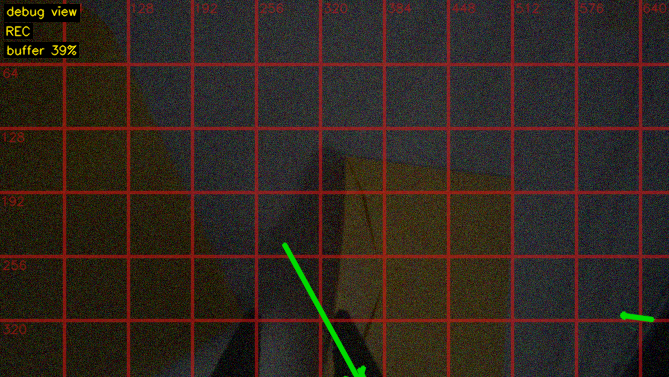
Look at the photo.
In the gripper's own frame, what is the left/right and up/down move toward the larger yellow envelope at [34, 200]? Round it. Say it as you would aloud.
Left nine centimetres / up four centimetres
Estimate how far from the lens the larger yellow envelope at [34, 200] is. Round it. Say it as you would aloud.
Nine centimetres
